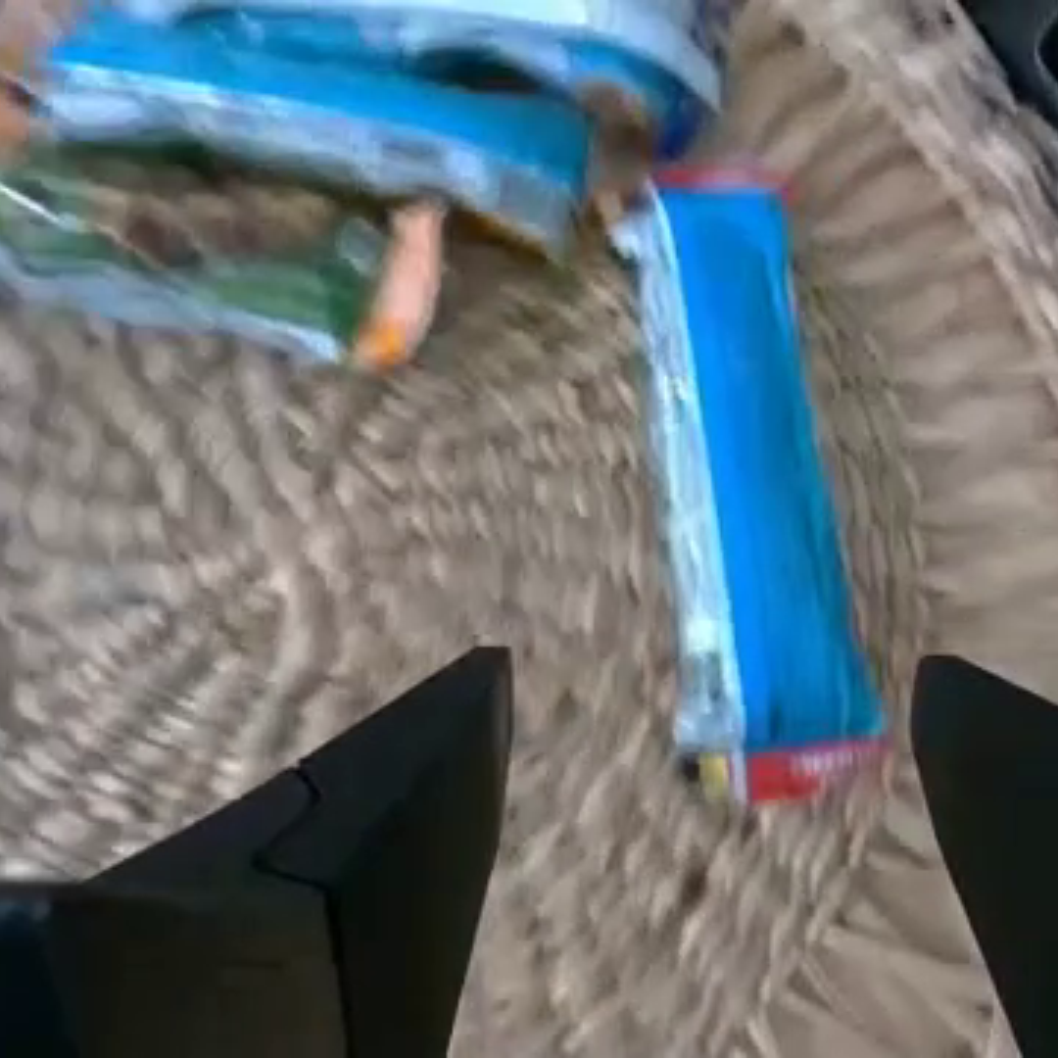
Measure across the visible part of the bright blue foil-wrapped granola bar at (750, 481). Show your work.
Actual size: about 12.1 cm
Edges: (715, 174), (784, 764)
Size in pixels = sqrt((784 - 715)^2 + (764 - 174)^2) = 594 px
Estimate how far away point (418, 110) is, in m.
0.188
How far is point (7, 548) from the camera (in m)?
0.188
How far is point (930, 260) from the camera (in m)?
0.217
